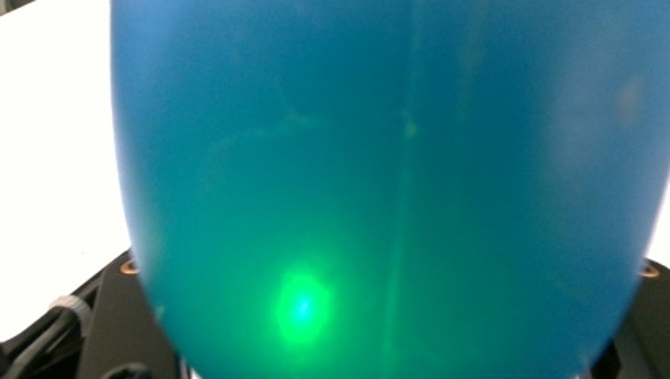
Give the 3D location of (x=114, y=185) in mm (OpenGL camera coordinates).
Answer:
(-133, 2, -205)

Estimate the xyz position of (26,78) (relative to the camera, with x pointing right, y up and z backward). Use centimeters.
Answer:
(-22.7, 8.2, -25.0)

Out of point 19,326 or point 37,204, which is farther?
point 37,204

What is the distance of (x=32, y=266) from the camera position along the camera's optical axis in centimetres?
18.0

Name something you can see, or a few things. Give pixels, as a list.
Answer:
- bottle [380,158]

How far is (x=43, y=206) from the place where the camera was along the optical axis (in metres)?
0.198

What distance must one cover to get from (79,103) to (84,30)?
0.274 feet

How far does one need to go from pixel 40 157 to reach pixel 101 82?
0.222 feet

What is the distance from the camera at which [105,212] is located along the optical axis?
196 millimetres

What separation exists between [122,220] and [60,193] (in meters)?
0.046

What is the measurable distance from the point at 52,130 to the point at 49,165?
1.15 inches

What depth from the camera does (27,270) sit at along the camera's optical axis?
0.179 metres

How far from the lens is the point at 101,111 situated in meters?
0.234

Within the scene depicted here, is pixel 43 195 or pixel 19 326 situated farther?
pixel 43 195

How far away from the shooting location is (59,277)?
0.177m

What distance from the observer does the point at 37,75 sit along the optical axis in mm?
252

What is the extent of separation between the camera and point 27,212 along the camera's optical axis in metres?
0.196
